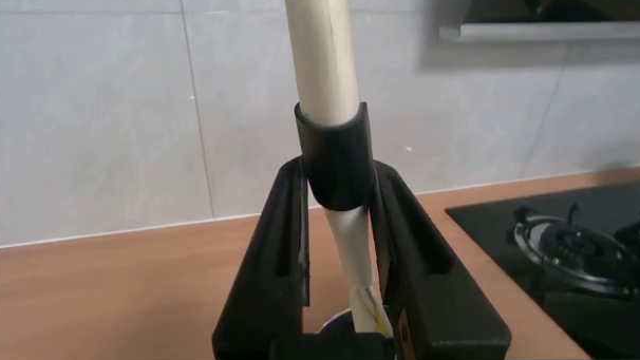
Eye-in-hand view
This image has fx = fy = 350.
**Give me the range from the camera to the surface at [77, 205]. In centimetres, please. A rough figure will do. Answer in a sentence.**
The surface at [77, 205] sits 62 centimetres from the camera.

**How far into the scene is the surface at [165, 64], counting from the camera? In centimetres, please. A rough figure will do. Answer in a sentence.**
From the lens, the surface at [165, 64] is about 55 centimetres away.

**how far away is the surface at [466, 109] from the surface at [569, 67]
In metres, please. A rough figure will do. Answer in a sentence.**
The distance of the surface at [569, 67] from the surface at [466, 109] is about 0.22 metres.

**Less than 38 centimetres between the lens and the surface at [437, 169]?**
No

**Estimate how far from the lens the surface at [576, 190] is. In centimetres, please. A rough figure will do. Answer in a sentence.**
From where the picture was taken, the surface at [576, 190] is about 77 centimetres away.

